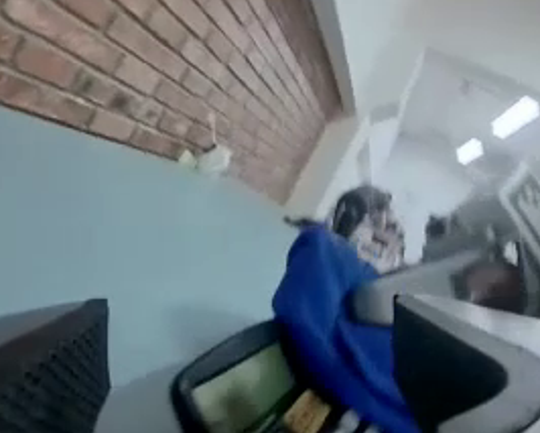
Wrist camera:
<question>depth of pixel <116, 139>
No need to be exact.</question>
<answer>59 centimeters.</answer>
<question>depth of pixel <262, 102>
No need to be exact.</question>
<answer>104 centimeters.</answer>
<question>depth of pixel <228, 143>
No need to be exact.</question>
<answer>99 centimeters.</answer>
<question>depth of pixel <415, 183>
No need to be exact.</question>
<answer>465 centimeters.</answer>
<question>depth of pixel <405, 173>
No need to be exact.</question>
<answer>472 centimeters.</answer>
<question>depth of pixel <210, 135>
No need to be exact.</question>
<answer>88 centimeters.</answer>
